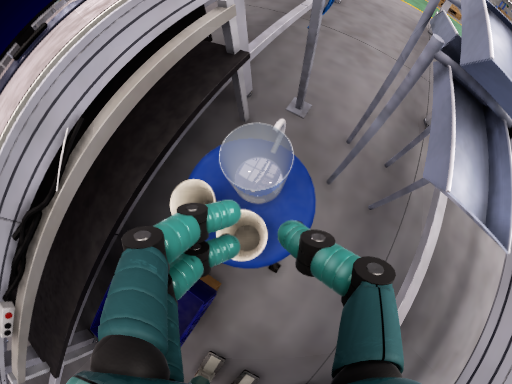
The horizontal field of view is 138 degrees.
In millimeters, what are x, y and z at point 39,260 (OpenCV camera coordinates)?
(-577, 183, 333)

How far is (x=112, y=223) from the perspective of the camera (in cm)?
55.0

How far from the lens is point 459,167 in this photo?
0.800ft

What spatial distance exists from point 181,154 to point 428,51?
46.54 inches

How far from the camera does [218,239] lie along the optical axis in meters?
0.121

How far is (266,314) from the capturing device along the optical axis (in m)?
0.910

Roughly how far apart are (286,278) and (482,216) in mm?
862

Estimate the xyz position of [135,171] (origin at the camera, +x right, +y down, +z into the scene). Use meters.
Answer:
(-0.377, -0.064, 0.591)

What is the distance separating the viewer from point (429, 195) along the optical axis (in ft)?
3.340

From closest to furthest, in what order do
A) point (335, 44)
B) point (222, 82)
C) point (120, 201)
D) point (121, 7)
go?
1. point (121, 7)
2. point (120, 201)
3. point (222, 82)
4. point (335, 44)

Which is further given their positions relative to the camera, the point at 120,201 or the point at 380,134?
the point at 380,134

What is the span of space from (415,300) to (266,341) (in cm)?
86.7

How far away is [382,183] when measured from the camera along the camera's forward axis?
3.459ft

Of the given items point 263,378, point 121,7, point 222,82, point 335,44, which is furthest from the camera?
point 335,44

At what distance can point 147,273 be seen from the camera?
0.054 m

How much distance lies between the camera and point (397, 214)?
100.3 centimetres

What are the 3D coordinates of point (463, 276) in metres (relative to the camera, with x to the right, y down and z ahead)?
(1.389, 0.566, 0.855)

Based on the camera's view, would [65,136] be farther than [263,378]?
No

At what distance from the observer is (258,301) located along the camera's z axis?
930 mm

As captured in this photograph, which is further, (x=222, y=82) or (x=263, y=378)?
(x=263, y=378)

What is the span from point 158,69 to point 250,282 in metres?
0.936

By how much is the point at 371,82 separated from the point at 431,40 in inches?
49.65

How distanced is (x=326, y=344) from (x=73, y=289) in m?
1.142
